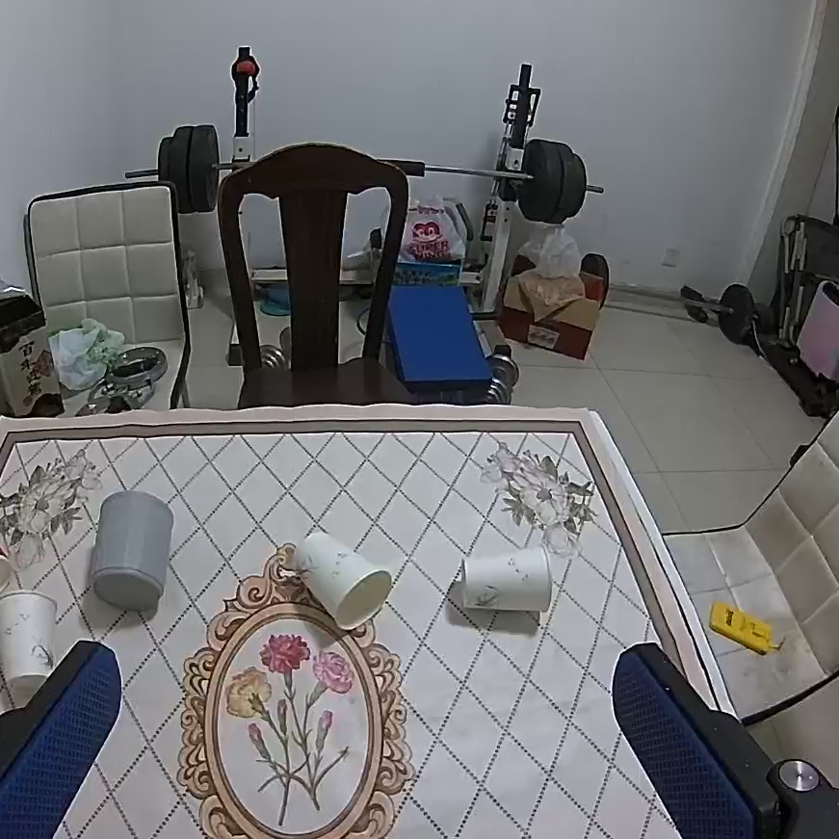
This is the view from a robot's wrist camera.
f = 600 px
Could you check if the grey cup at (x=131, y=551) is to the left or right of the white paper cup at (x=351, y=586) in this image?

Left

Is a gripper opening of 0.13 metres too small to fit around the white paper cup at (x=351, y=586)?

No

